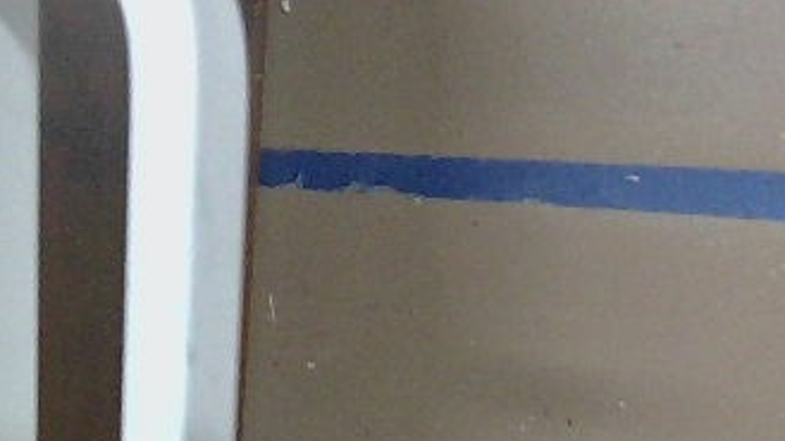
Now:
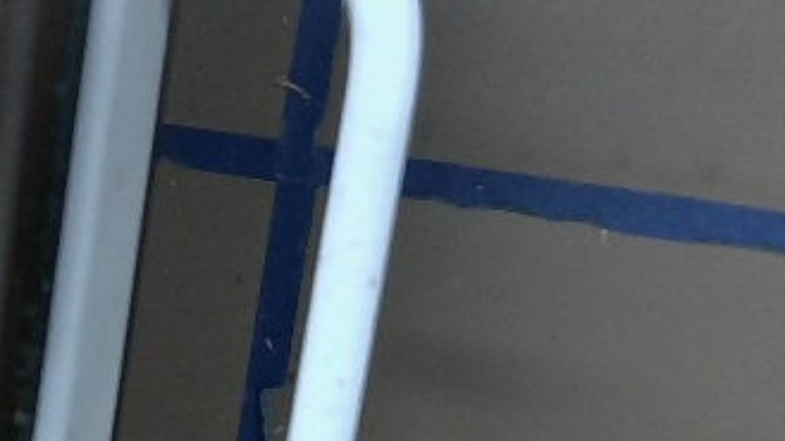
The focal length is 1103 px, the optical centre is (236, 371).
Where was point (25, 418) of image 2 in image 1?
moved
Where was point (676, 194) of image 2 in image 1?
out of view
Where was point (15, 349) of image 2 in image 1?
moved
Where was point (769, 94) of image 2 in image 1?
out of view
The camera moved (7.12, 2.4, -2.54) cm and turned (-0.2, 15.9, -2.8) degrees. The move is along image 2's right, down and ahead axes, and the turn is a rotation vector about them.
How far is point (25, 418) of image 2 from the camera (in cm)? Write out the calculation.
In image 1: it moved, so can't triangulate
Depth ≈ 14.9 cm
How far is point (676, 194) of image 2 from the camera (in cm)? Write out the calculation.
In image 1: out of view, so can't triangulate
Depth ≈ 24.3 cm
